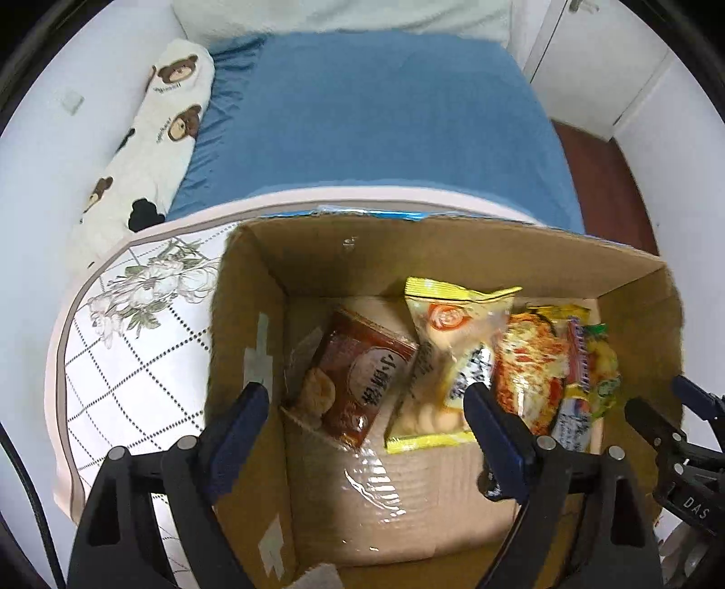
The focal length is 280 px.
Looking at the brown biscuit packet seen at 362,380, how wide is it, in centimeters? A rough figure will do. 5
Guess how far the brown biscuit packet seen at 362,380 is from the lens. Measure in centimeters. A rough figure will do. 18
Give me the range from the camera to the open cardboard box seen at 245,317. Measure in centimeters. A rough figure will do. 13
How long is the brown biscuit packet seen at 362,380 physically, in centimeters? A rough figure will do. 8
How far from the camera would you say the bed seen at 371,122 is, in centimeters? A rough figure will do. 64
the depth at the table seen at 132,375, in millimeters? 177
